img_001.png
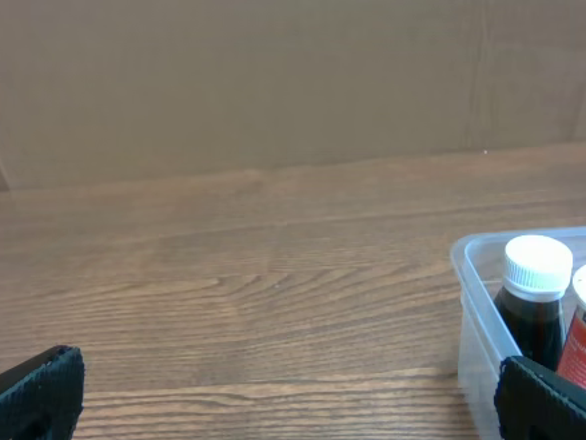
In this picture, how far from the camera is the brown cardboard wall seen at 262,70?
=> 54.9 cm
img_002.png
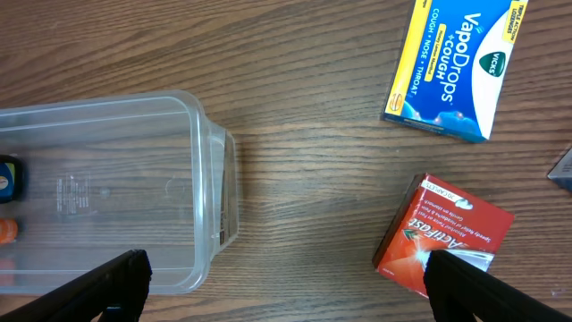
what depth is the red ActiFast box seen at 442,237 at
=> 22.1 cm
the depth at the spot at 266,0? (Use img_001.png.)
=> 50.7 cm
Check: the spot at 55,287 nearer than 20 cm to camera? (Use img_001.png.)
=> No
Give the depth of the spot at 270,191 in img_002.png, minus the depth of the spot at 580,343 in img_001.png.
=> 12.3 cm
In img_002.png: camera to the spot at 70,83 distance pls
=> 33.0 cm
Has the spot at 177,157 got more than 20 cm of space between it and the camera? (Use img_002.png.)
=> Yes
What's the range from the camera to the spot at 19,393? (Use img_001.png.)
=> 7.4 cm
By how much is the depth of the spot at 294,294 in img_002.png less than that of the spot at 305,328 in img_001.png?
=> 7.1 cm
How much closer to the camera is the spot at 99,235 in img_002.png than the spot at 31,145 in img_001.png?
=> 29.1 cm
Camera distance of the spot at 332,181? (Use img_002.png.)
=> 26.9 cm
